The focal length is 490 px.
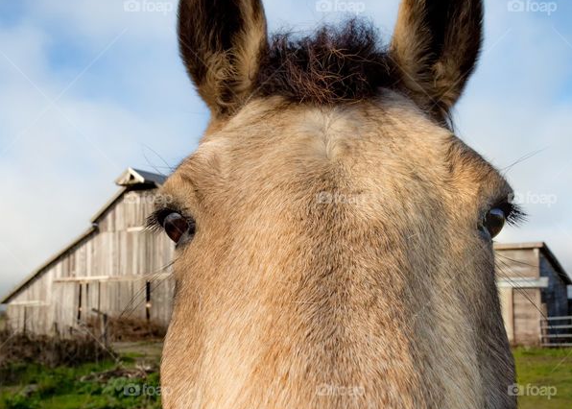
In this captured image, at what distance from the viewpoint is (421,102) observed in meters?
3.05

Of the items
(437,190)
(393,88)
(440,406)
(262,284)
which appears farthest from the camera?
(393,88)

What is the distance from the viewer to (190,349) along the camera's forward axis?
2064 mm

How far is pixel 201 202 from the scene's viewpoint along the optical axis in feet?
7.18

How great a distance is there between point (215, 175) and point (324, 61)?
944 millimetres

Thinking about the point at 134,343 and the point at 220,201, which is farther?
the point at 134,343

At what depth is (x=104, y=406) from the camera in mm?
10090

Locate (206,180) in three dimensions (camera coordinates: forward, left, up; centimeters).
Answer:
(220, 34, 10)

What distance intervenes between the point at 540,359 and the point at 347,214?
21.4 metres

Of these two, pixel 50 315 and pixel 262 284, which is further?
pixel 50 315

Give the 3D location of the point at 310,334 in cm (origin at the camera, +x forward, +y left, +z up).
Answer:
(143, -7, -38)

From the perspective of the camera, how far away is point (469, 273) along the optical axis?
1.95 metres

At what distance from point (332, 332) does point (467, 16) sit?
2600 millimetres

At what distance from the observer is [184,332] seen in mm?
2180

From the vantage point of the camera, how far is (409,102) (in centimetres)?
273

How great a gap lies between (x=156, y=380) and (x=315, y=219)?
1147cm

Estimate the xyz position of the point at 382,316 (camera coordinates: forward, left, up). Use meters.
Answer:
(1.45, -0.29, -0.34)

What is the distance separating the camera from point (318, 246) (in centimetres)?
164

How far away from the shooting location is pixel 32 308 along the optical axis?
80.2 ft

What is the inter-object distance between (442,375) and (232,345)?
0.67 metres

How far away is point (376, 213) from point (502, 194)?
89 cm

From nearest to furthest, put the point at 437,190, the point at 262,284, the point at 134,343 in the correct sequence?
the point at 262,284 < the point at 437,190 < the point at 134,343

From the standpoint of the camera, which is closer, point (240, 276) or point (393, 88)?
point (240, 276)
